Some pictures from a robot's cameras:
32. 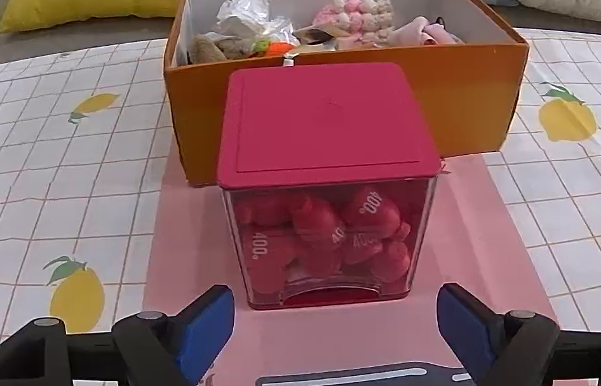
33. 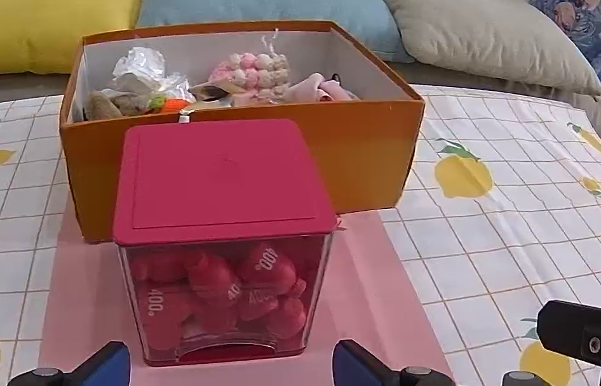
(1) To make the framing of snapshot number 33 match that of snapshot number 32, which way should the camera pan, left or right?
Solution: Left.
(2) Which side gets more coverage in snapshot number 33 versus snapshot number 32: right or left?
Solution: Right.
